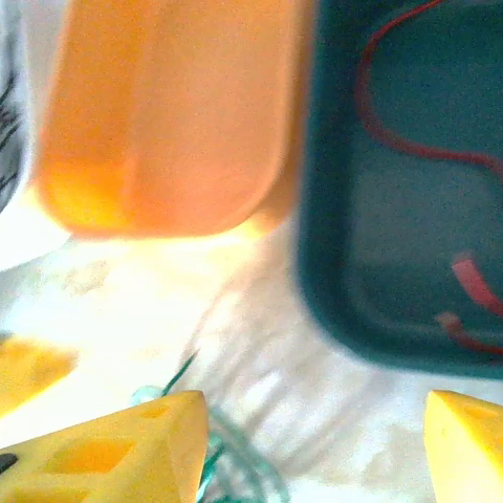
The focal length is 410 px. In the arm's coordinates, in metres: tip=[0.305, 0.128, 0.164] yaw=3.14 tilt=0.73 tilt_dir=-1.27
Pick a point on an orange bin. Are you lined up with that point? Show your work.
Orange bin: pixel (172, 131)
Where the gripper would land if lowered straight down: (384, 378)
Offset right in the image ≈ -0.147 m
Offset up in the image ≈ 0.177 m
Image right, in the arm's axes = (cos(yaw), sin(yaw)) = (cos(3.14), sin(3.14)) = (-1.000, 0.002)
Image up, in the arm's axes = (-sin(yaw), cos(yaw)) = (-0.002, -1.000)
Move = offset right · image right + offset up · image up = -0.147 · (-1.000, 0.002) + 0.177 · (-0.002, -1.000) = (0.147, -0.177) m
Goal = tip + move = (0.305, 0.128) + (0.147, -0.177) = (0.452, -0.049) m
Length of the move = √(0.147² + (-0.177)²) = 0.230 m
Lined up (within 0.02 m)? 0.230 ≥ 0.02, so no
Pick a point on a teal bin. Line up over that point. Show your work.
Teal bin: pixel (463, 75)
Where the gripper would land if lowered straight down: (384, 378)
Offset right in the image ≈ 0.060 m
Offset up in the image ≈ 0.184 m
Image right, in the arm's axes = (cos(yaw), sin(yaw)) = (cos(3.14), sin(3.14)) = (-1.000, 0.002)
Image up, in the arm's axes = (-sin(yaw), cos(yaw)) = (-0.002, -1.000)
Move = offset right · image right + offset up · image up = 0.060 · (-1.000, 0.002) + 0.184 · (-0.002, -1.000) = (-0.060, -0.184) m
Goal = tip + move = (0.305, 0.128) + (-0.060, -0.184) = (0.245, -0.056) m
Length of the move = √((-0.060)² + (-0.184)²) = 0.194 m
Lined up to begin with (within 0.02 m)? 0.194 ≥ 0.02, so no
